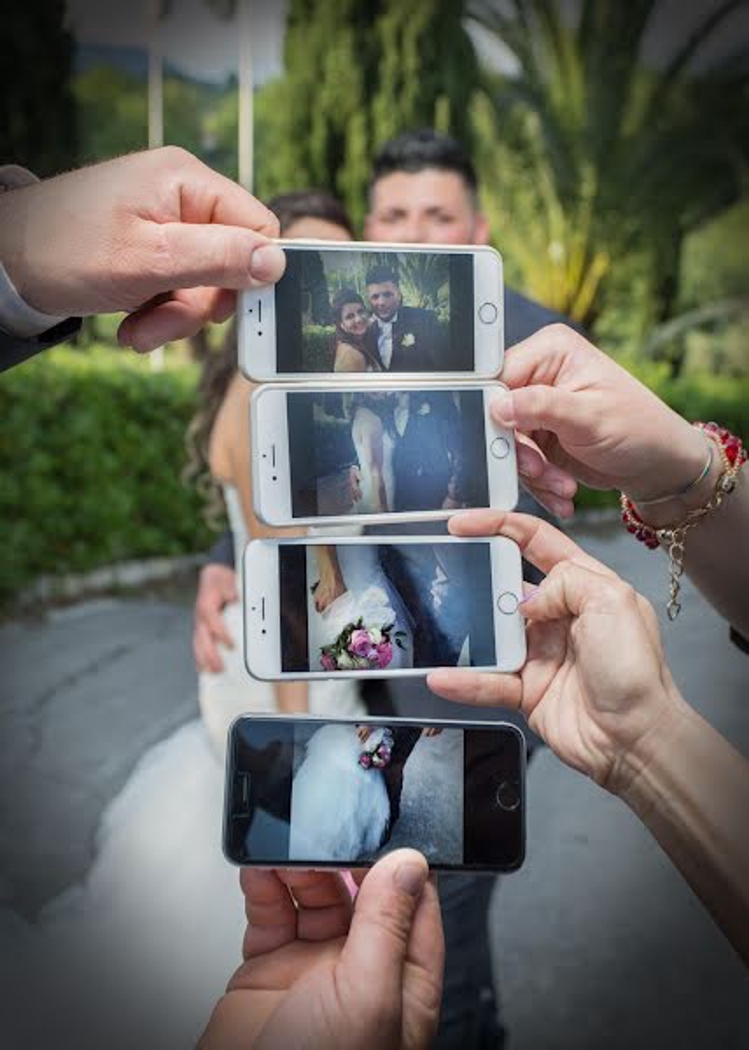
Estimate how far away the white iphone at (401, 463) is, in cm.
91.2
